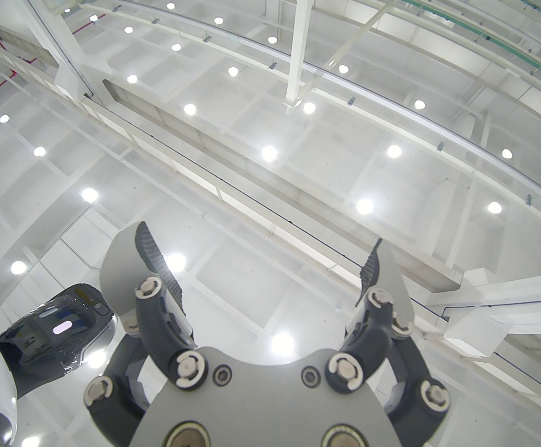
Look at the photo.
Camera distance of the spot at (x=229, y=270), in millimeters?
Its depth is about 4001 millimeters.

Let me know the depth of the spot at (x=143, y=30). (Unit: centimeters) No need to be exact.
Its depth is about 500 centimeters.

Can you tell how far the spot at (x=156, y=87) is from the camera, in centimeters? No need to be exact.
Roughly 483 centimeters.

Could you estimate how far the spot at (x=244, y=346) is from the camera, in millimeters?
Its depth is about 3566 millimeters.

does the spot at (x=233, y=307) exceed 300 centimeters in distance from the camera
yes

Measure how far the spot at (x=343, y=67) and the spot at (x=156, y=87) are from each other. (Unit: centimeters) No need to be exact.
Around 430 centimeters, point to point.

